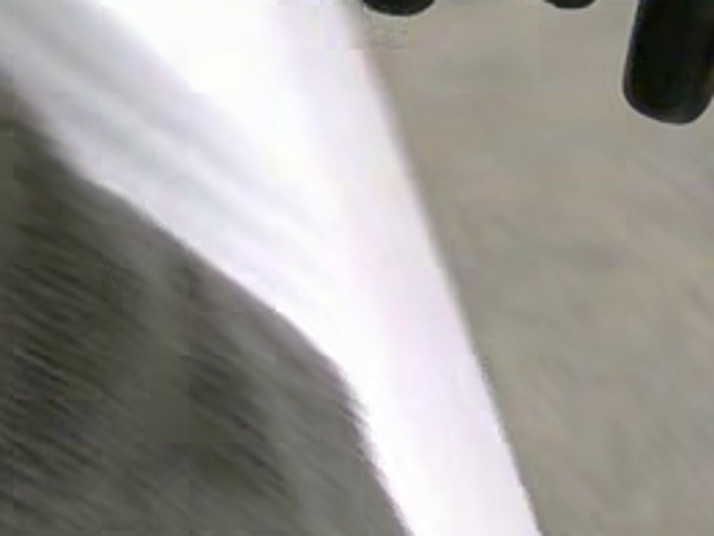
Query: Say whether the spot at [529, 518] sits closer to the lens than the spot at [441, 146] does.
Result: yep
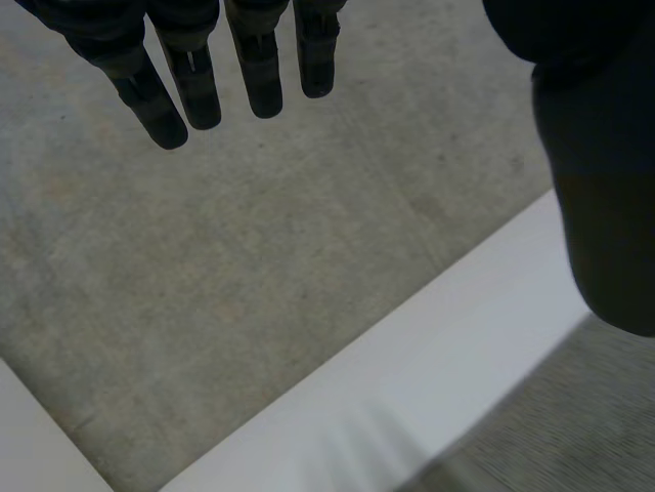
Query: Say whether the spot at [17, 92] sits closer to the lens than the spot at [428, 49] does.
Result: yep
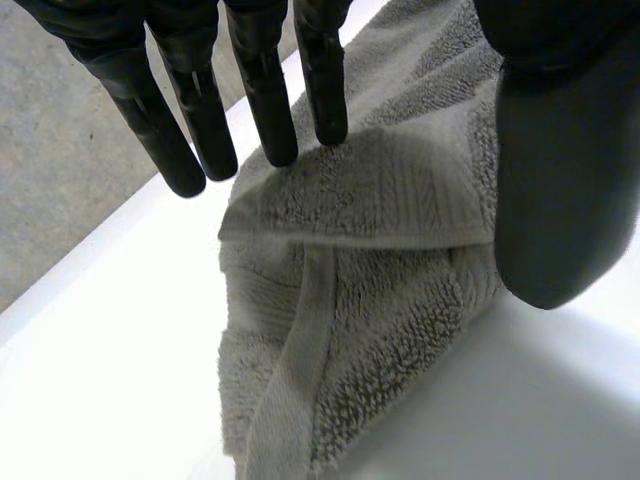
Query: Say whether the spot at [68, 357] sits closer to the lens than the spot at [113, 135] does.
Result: yep
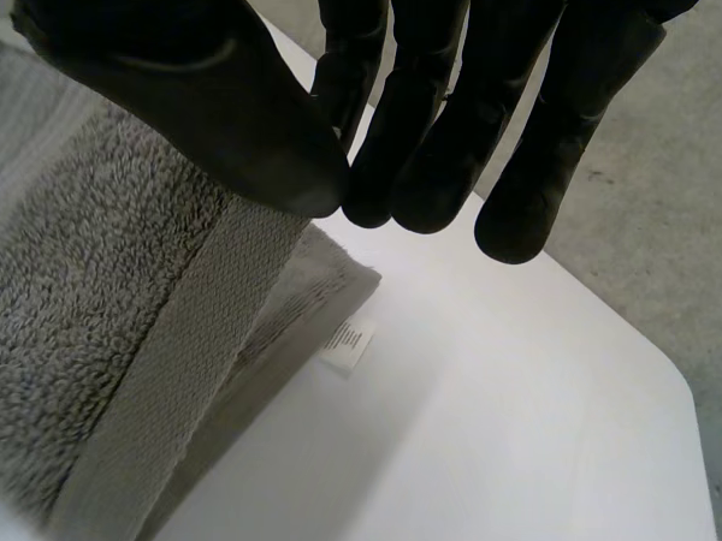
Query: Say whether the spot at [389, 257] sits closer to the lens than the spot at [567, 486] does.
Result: nope
